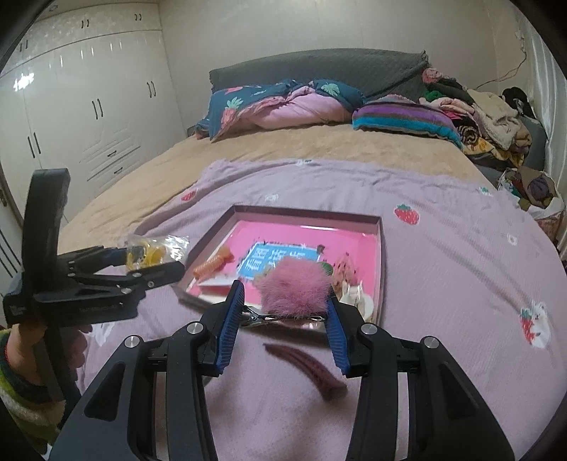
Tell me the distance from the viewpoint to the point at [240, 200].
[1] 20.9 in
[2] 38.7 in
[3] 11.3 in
1
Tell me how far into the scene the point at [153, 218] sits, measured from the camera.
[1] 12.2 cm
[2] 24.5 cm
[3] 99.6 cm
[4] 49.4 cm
4
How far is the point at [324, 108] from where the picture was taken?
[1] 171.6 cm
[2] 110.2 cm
2
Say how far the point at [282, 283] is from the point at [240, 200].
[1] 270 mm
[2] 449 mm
2
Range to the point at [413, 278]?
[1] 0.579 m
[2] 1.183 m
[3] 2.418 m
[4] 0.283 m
4
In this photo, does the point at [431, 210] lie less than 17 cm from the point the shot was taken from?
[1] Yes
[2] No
2
